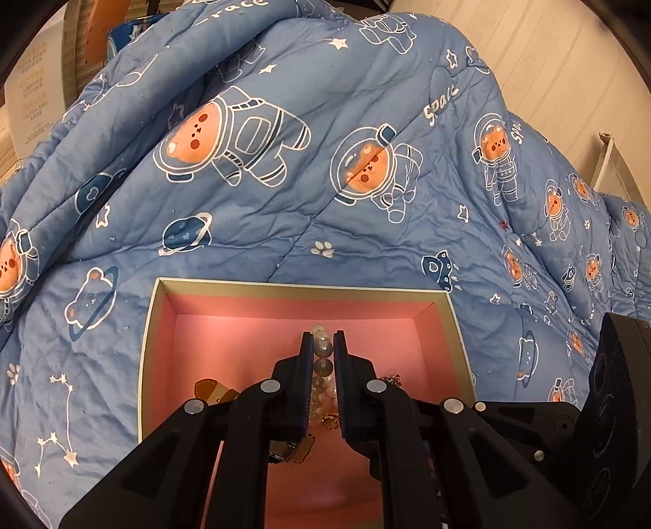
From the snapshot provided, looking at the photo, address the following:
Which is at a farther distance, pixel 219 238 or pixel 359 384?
pixel 219 238

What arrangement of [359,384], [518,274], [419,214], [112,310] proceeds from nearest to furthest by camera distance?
1. [359,384]
2. [112,310]
3. [419,214]
4. [518,274]

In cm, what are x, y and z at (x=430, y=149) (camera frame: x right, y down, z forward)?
(11.2, -13.2, 22.4)

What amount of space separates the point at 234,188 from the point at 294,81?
0.092 meters

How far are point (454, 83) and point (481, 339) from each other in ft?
0.923

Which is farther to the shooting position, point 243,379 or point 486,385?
point 486,385

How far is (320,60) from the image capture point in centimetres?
13.0

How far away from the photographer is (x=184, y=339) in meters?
0.149

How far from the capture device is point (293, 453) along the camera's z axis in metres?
0.121

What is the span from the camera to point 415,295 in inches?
6.73

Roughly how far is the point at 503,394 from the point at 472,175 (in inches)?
10.56

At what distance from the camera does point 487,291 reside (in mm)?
268

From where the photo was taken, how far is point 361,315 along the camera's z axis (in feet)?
0.625

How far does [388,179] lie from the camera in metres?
0.218

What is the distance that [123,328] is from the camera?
5.23 inches

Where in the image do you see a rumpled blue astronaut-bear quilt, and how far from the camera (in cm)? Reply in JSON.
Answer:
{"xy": [325, 171], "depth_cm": 19.4}

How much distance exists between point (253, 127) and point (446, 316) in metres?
0.195

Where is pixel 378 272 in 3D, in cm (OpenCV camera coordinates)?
(5.0, -0.2, 23.1)
